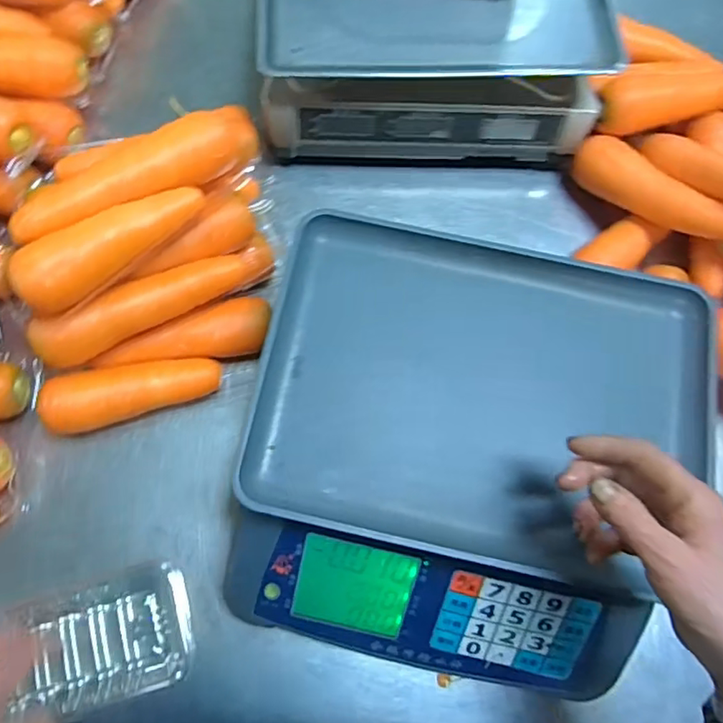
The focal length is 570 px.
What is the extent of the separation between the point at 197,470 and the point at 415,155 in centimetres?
39.3

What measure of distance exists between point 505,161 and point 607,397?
30.7 centimetres

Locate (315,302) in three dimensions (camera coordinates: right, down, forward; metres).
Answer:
(-0.038, -0.047, 0.450)

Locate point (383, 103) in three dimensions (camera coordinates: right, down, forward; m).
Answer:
(0.020, -0.257, 0.561)

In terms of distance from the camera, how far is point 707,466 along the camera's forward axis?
16.54 inches

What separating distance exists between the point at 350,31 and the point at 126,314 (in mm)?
343

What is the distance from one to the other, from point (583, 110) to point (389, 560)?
0.47m

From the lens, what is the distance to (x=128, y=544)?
1.647 ft

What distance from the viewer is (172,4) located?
0.69 meters

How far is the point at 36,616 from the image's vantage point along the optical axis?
0.47m

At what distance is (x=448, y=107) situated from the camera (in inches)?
22.52

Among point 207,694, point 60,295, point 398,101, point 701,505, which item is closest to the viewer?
point 701,505

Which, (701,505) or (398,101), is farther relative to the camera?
(398,101)

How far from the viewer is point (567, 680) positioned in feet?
1.51

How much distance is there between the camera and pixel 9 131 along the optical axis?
1.636 ft

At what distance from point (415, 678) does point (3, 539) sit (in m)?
0.38

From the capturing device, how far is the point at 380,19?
1.804 ft

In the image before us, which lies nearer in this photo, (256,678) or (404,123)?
(256,678)

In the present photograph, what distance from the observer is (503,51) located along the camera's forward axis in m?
0.54

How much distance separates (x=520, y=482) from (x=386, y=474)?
0.10 metres

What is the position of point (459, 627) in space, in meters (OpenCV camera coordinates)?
(0.074, 0.206, 0.449)

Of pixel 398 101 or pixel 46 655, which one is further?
pixel 398 101

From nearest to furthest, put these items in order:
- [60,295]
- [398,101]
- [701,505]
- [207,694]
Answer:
[701,505] < [60,295] < [207,694] < [398,101]
